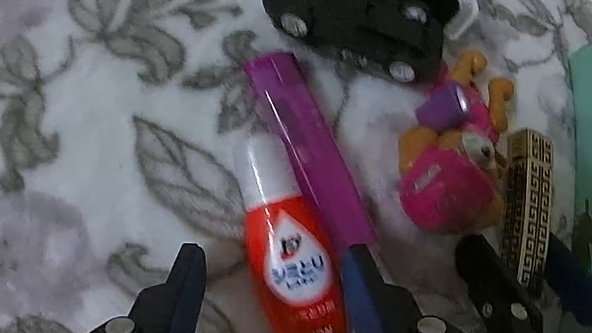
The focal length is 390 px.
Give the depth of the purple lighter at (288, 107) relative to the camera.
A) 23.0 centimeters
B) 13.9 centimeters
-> B) 13.9 centimeters
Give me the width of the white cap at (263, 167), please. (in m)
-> 0.018 meters
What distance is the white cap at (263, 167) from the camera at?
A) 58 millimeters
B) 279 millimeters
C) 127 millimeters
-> C) 127 millimeters
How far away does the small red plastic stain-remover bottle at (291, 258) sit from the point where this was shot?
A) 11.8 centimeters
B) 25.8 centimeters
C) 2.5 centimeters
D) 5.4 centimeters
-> A) 11.8 centimeters
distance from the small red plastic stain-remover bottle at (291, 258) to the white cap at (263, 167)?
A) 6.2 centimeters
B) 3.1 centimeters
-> B) 3.1 centimeters
